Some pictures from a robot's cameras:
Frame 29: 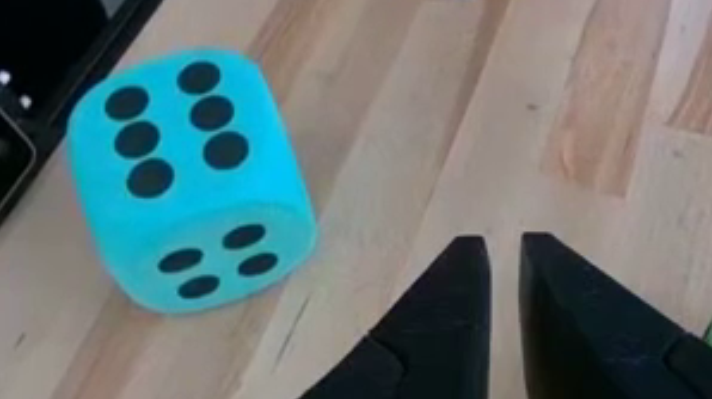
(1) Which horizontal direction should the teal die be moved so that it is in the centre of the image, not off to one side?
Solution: right
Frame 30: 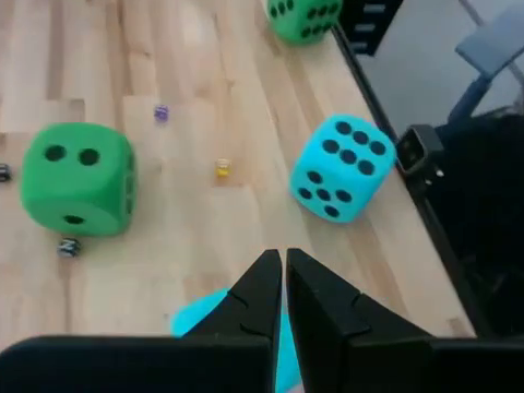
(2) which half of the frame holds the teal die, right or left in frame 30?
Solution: right
